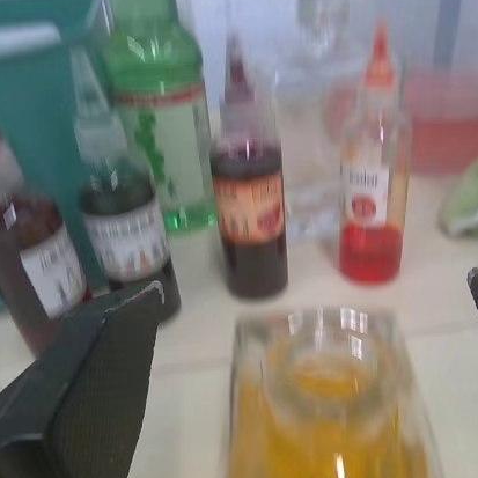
Q1. Is the juice bottle near [374, 151] more than 2 cm wide, edge to edge? Answer in JSON.
A1. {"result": true}

Q2. Could you tell me how long the juice bottle near [374, 151] is in the real world (cm)? Roughly is fine. Answer in JSON.
A2. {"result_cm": 14}

Q3. Checking: how far is the juice bottle near [374, 151] from my camera right now (cm)? Roughly is fine. Answer in JSON.
A3. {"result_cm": 24}

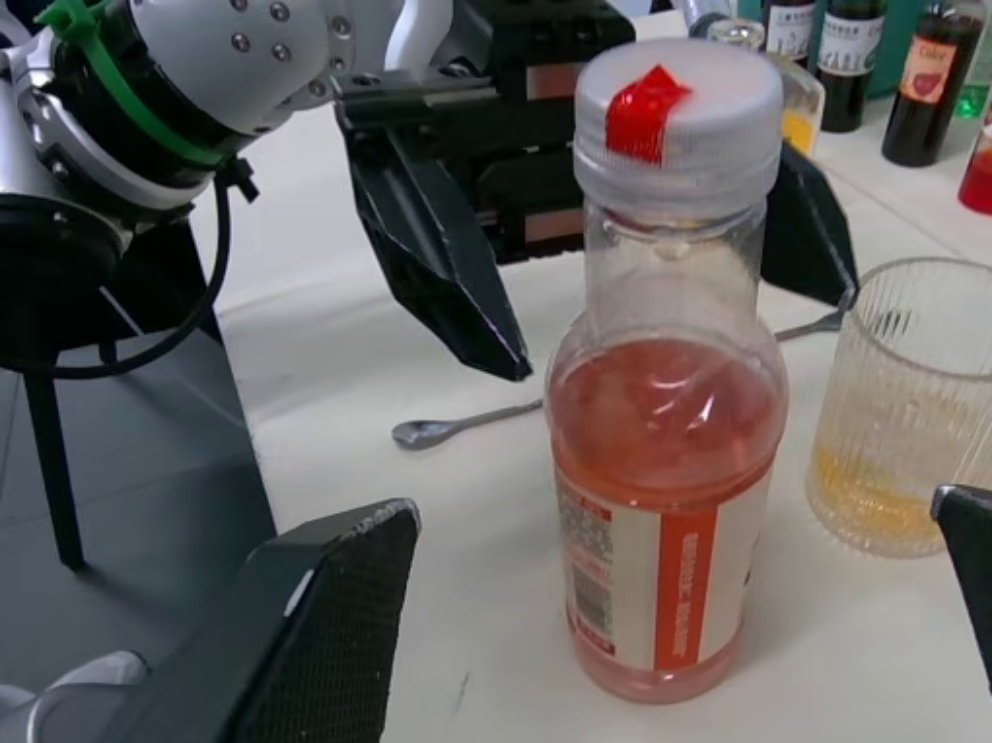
Q4. Is the white cap near [714, 170] more than 6 cm wide, edge to edge? Answer in JSON.
A4. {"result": false}

Q5. Checking: how far is the white cap near [714, 170] from my camera right now (cm)? Roughly is fine. Answer in JSON.
A5. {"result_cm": 13}

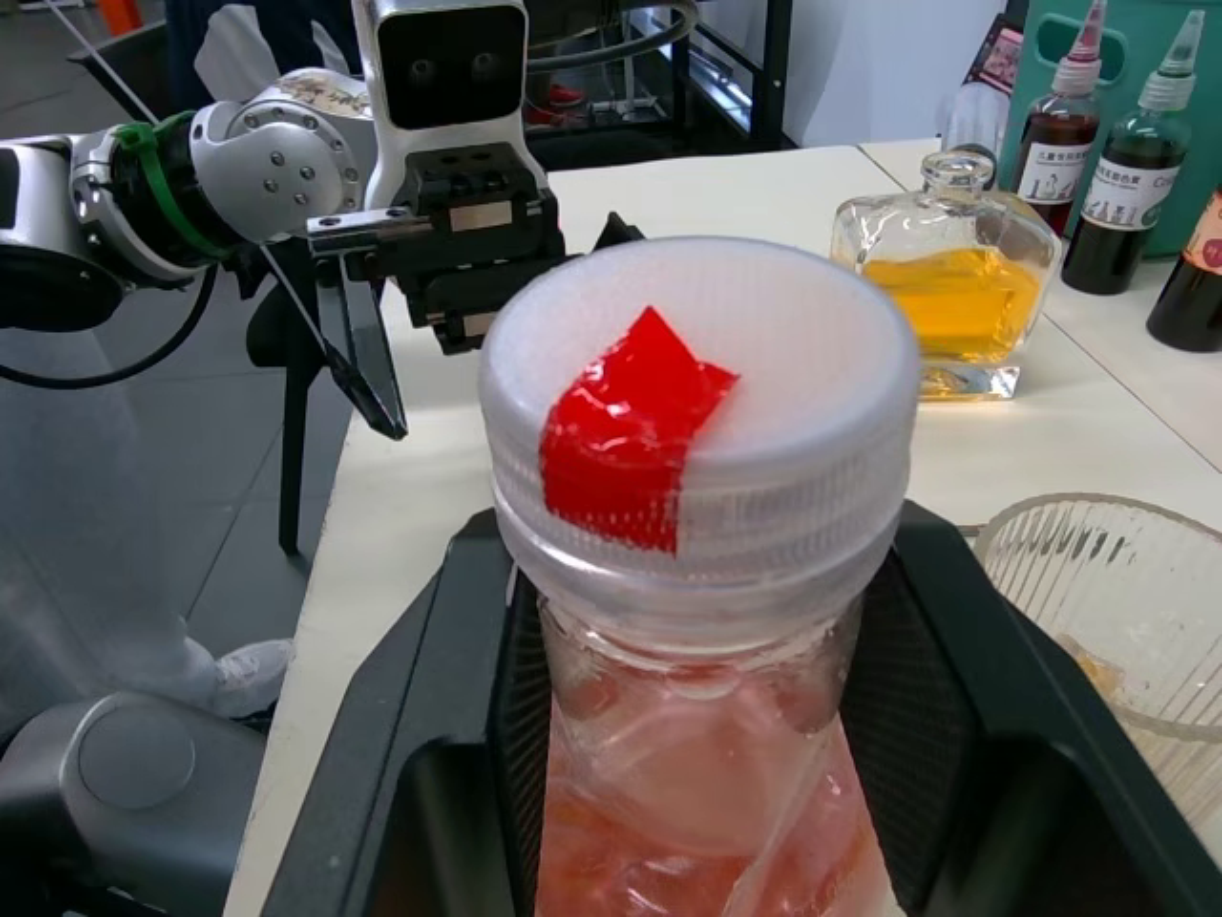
Q6. Checking: how far is the white cap near [795, 472] from my camera right now (cm)? Roughly is fine. Answer in JSON.
A6. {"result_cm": 5}

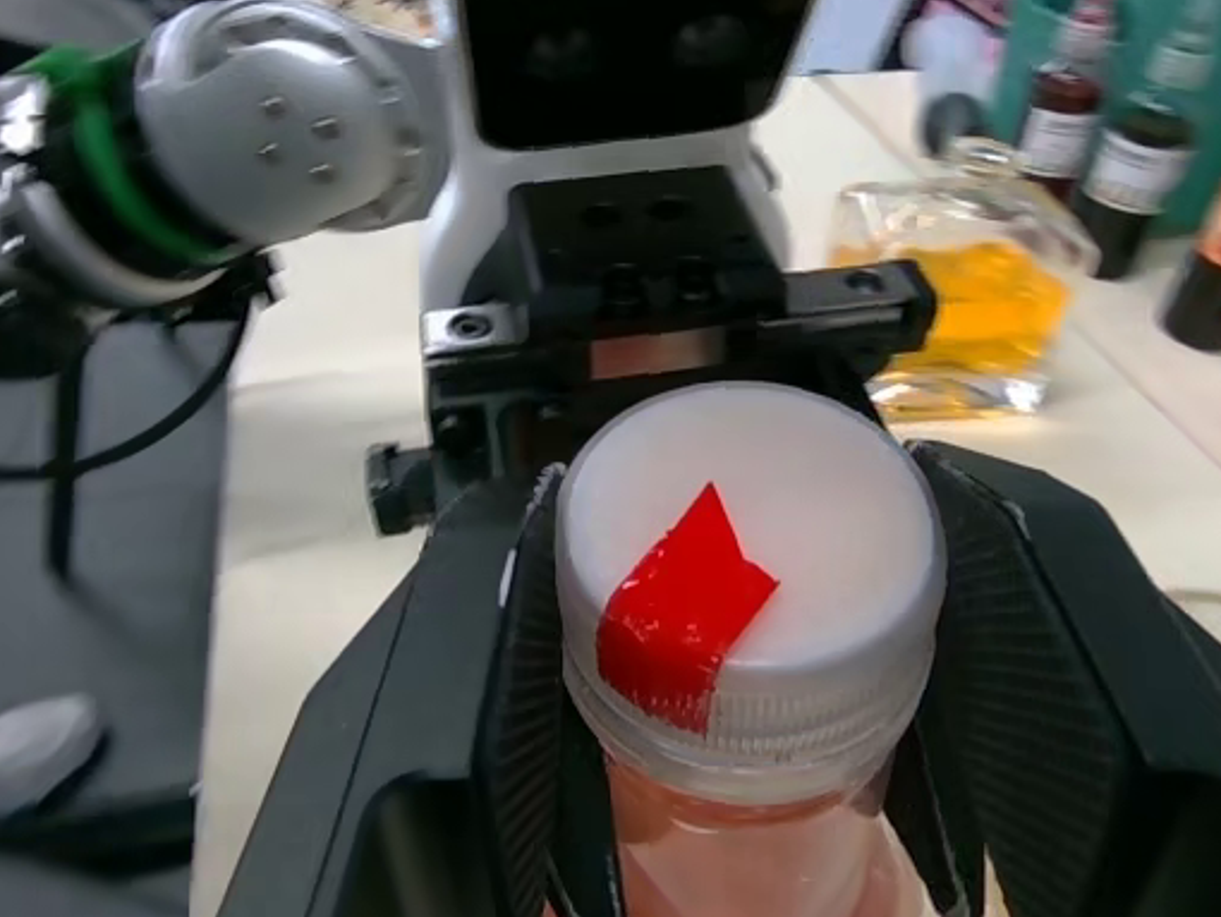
Q7. Checking: how far is the white cap near [810, 702] from my camera right now (cm)? Roughly is fine. Answer in JSON.
A7. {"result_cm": 7}

